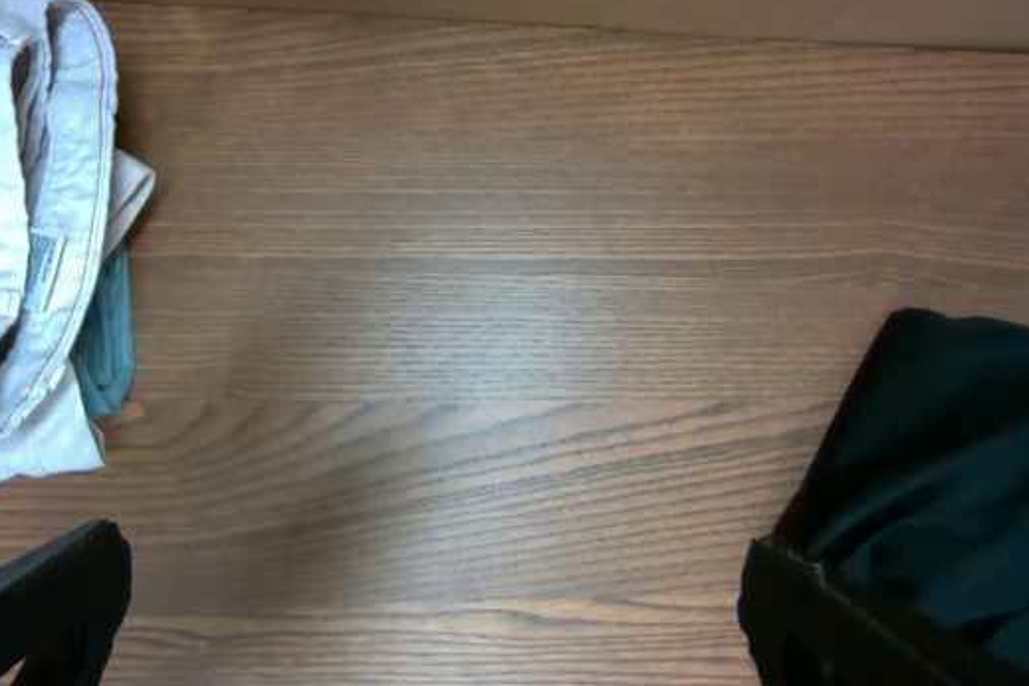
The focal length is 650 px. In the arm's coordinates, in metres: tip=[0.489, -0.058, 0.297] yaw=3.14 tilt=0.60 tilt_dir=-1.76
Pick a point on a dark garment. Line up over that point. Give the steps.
Dark garment: at (928, 508)
Going straight down, the gripper lands at: (374, 452)
Offset right in the image ~ 0.343 m
Offset up in the image ~ -0.032 m
Image right, in the arm's axes = (cos(yaw), sin(yaw)) = (cos(3.14), sin(3.14)) = (-1.000, 0.002)
Image up, in the arm's axes = (-sin(yaw), cos(yaw)) = (-0.002, -1.000)
Move = offset right * image right + offset up * image up = 0.343 * (-1.000, 0.002) + (-0.032) * (-0.002, -1.000) = (-0.343, 0.033) m
Target = tip + move = (0.489, -0.058) + (-0.343, 0.033) = (0.146, -0.025) m
Length of the move = sqrt((-0.343)**2 + 0.033**2) = 0.345 m
Lined up before moving (within 0.02 m)? 0.345 >= 0.02, so no
